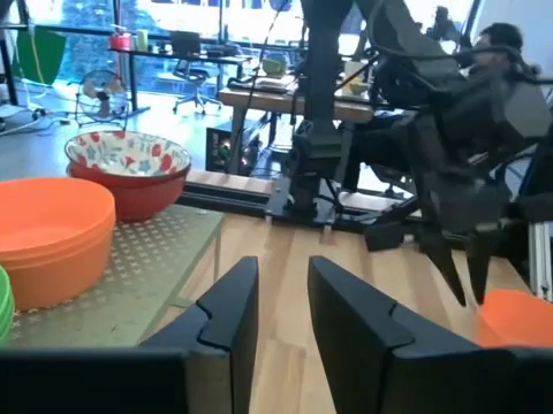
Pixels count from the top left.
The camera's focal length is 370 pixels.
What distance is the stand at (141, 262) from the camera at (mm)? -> Depth: 316 millimeters.
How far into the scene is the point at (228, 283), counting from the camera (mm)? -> Roughly 85 millimeters from the viewpoint.
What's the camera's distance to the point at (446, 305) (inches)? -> Roughly 20.8 inches.
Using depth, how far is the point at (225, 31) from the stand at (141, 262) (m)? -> roughly 4.005 meters
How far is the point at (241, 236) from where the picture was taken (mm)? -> Somewhere near 636 millimeters.
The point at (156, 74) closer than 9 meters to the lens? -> Yes
